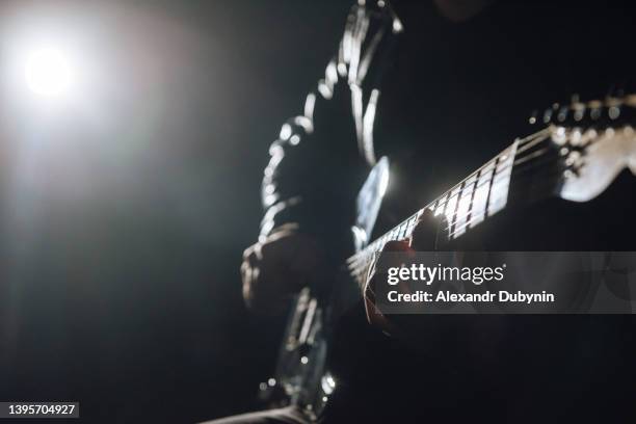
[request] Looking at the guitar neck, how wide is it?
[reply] 4.7 centimeters
